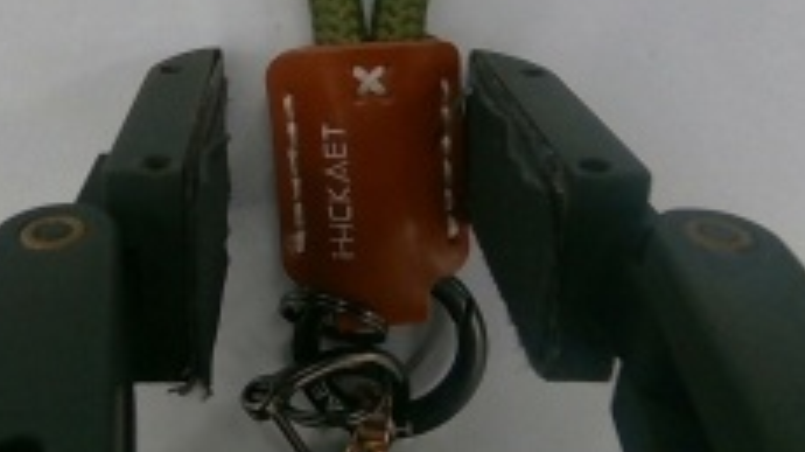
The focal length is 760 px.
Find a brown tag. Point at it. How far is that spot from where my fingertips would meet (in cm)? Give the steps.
Where the fingertips would meet: at (331, 93), depth ≈ 10.8 cm
Brown tag: at (362, 99), depth ≈ 9.8 cm
Forward = object depth - fingertip depth = 9.8 - 10.8 = -1.0 cm
Right of the fingertips ≈ 0.4 cm
Down from the fingertips ≈ 0.1 cm
Total distance = √(forward² + right² + down²) = √((-1.0)² + 0.4² + 0.1²) = 1.1 cm
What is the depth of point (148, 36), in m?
0.11
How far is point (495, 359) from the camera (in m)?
0.12
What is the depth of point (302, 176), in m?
0.10
